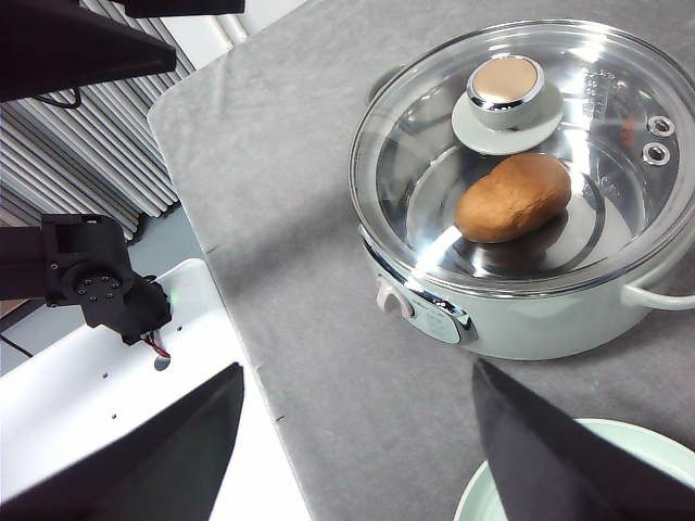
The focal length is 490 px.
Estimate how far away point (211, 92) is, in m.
0.720
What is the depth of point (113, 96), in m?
1.403
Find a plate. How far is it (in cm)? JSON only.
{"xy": [657, 445], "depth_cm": 33.3}
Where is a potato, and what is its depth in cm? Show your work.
Pixel: (527, 189)
Edge pixels: (464, 234), (561, 165)
Span in pixels = √((561 - 464)² + (234 - 165)²) = 119 px
Real span ≈ 8.9 cm
Depth = focal length × real span / span in pixels = 490 × 8.9 / 119 = 36.6 cm
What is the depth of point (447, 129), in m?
0.449
